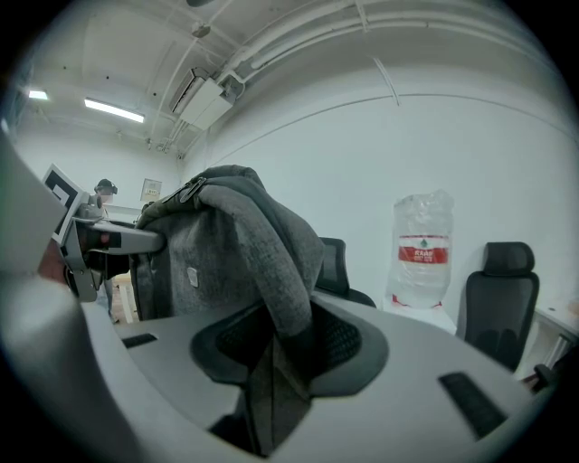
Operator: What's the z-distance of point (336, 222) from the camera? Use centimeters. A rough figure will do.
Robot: 63 centimeters
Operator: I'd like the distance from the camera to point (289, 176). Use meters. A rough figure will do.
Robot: 0.79 meters
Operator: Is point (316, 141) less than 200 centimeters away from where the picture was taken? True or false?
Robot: True
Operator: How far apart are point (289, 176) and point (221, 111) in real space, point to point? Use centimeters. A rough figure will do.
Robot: 136 centimeters
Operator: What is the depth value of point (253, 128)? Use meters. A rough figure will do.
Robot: 1.05 meters
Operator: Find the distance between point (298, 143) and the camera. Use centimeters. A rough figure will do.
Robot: 78 centimeters
